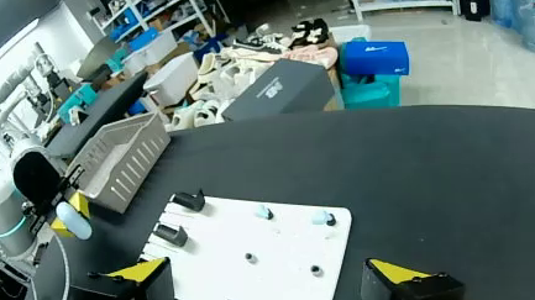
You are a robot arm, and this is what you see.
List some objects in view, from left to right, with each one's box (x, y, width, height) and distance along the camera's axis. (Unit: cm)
gray plastic basket: [69, 114, 102, 100]; 67.1 cm
black plastic part: [153, 223, 35, 24]; 32.7 cm
white shoe: [171, 101, 32, 30]; 102.9 cm
black plastic part: [172, 190, 33, 22]; 36.2 cm
white shoe: [194, 100, 26, 27]; 97.0 cm
dark gray box: [222, 59, 113, 62]; 78.4 cm
teal plastic bin: [341, 75, 59, 34]; 108.8 cm

